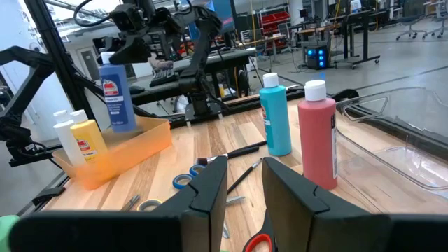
If I add a logo on one half, which half makes it overlap the pink bottle at x=318, y=106, right or left?
Answer: right
Would you agree or disagree with calling it a mistake to say the white cap at x=315, y=86 is right of the gripper from the camera's view?
Answer: disagree
